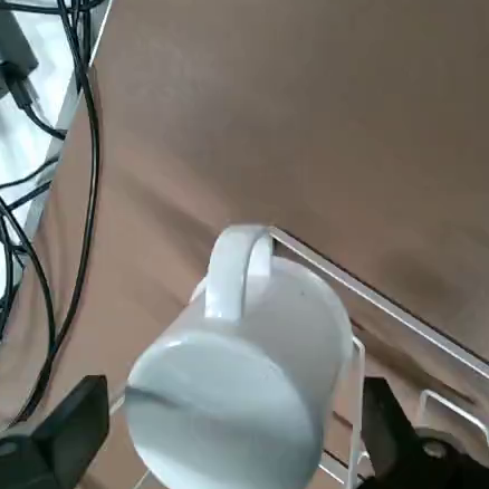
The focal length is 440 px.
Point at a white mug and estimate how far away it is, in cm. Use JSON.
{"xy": [230, 393], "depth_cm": 12.9}
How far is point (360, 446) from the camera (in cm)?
30.7
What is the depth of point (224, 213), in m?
0.298
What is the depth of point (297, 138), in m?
0.269
